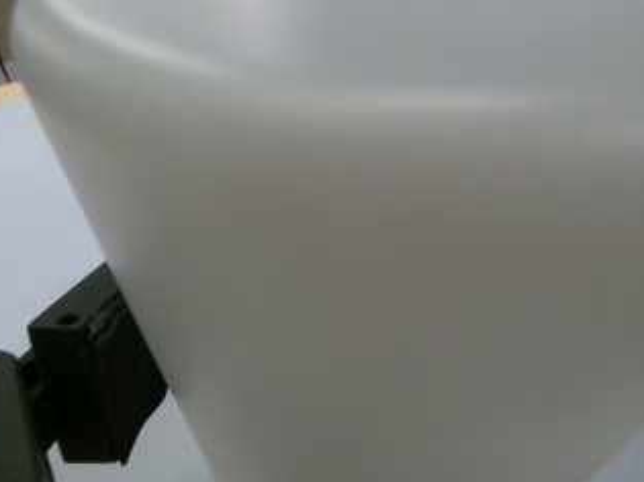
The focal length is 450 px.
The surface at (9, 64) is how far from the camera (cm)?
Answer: 132.7 cm
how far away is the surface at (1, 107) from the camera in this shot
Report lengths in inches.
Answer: 13.2 in
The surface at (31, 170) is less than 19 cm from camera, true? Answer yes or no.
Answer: No
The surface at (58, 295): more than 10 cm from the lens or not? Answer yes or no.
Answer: Yes
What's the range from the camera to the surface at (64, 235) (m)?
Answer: 0.226 m
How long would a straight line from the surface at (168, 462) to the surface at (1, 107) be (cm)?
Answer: 31.7 cm
